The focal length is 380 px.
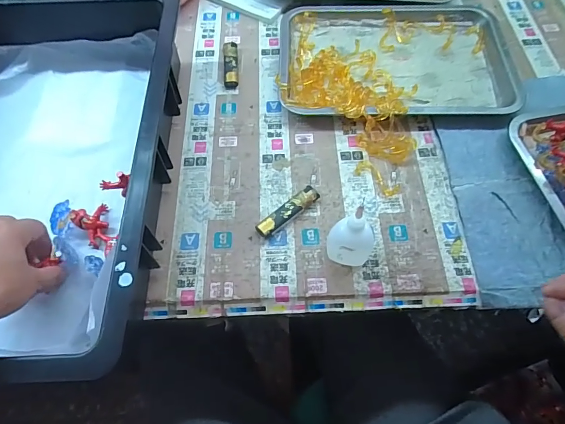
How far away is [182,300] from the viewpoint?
1.274 feet

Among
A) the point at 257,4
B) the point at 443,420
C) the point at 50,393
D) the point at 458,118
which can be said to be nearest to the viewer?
the point at 443,420

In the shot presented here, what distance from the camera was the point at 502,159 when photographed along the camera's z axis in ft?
1.487

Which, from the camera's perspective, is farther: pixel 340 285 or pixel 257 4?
pixel 257 4

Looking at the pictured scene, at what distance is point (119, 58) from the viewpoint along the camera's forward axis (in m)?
0.524

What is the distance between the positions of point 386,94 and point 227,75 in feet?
0.705

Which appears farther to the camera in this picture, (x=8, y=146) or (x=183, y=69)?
(x=183, y=69)

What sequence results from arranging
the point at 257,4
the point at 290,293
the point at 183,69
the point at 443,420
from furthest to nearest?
the point at 257,4, the point at 183,69, the point at 443,420, the point at 290,293

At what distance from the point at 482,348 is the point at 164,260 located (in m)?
0.930

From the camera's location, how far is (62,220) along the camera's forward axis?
15.96 inches

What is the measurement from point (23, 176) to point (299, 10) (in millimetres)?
432

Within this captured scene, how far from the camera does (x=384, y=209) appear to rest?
430 millimetres

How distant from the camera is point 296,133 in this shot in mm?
482

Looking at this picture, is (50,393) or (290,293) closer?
(290,293)

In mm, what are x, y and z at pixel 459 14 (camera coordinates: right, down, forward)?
(263, -295, 563)

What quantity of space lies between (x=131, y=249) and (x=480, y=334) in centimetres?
98.9

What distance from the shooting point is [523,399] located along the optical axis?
2.928 ft

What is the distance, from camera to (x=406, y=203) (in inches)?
17.05

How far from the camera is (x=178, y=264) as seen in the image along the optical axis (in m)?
0.405

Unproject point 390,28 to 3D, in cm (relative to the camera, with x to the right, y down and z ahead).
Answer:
(16.0, -27.2, 56.3)

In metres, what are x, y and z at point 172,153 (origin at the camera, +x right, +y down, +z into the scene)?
(-0.134, -0.071, 0.467)

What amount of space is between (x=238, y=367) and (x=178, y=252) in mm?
238

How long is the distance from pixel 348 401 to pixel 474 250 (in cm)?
25.0
